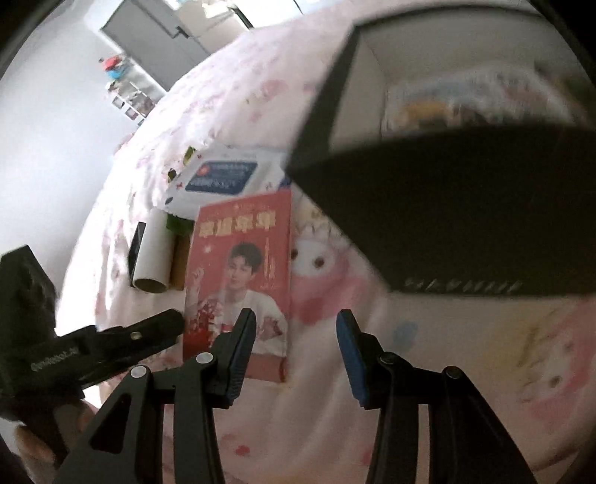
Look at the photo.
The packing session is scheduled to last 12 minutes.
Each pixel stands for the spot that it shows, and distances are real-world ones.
How long would a straight line from the point at column 246, row 332 to the point at column 292, row 379 be? A rough figure will do. about 56mm
What's nearer the camera in this picture, the point at column 246, row 332 or the red box at pixel column 238, row 238? the point at column 246, row 332
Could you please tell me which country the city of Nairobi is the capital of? Nairobi is the capital of Kenya.
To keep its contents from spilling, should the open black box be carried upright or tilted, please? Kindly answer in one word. Upright
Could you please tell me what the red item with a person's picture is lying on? A pink patterned fabric
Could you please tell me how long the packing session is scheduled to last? The packing session is scheduled to last 12 minutes.
Compute the depth of the open black box at pixel column 447, row 205 in camera coordinates. A rough figure will do. about 56mm
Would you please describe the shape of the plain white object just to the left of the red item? A cylinder
